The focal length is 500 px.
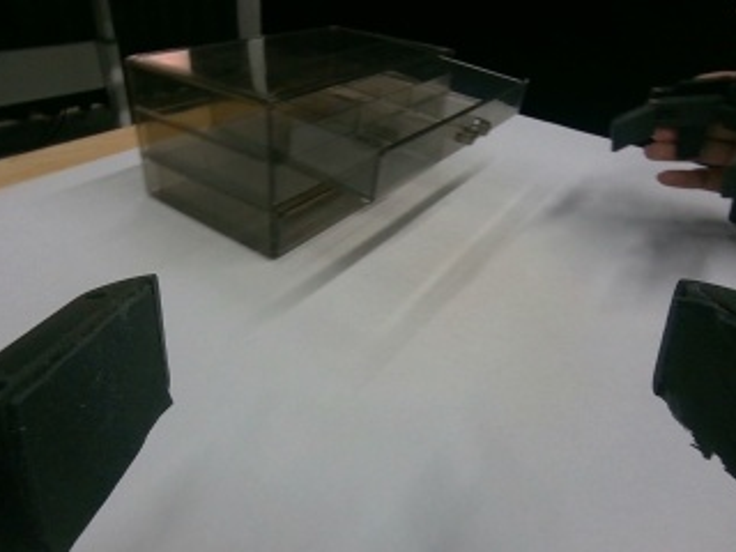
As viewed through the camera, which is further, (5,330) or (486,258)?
(486,258)

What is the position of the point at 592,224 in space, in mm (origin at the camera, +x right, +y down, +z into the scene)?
(191, -44, 426)

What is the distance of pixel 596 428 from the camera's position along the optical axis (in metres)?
0.246

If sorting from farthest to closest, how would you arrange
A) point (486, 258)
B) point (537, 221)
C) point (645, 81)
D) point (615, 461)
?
point (645, 81) → point (537, 221) → point (486, 258) → point (615, 461)

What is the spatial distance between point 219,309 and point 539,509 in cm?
19.4

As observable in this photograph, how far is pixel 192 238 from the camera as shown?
348 mm

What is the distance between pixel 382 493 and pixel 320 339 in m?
0.096

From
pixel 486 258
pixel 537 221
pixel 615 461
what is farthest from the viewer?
pixel 537 221

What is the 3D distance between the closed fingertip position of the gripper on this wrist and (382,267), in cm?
22.9

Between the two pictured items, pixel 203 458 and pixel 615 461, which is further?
pixel 615 461

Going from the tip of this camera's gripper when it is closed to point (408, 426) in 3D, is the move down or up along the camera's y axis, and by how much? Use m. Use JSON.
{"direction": "down", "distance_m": 0.065}

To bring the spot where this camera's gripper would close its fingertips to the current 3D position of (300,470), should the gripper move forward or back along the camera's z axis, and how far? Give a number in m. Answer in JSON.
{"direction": "forward", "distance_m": 0.098}

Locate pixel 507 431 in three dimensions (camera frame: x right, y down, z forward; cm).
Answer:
(6.7, 7.4, 23.9)

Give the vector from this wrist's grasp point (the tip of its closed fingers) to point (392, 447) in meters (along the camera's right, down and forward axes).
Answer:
(0.002, 0.071, 0.112)

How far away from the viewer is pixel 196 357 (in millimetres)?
256

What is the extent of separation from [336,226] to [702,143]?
29.1cm

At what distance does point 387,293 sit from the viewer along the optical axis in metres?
0.318

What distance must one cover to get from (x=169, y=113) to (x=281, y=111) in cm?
9.9

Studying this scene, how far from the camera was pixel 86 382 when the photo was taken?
70 mm

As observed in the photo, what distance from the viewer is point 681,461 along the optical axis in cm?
23.6

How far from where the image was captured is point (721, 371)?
0.072 meters

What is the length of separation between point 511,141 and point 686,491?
0.434 m

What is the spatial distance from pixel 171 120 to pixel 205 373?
17.8cm

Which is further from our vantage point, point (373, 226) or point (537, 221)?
point (537, 221)

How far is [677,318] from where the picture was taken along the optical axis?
0.264 feet

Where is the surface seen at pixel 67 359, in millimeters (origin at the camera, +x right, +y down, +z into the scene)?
(-40, 11, 66)

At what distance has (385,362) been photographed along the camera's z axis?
26.8 centimetres
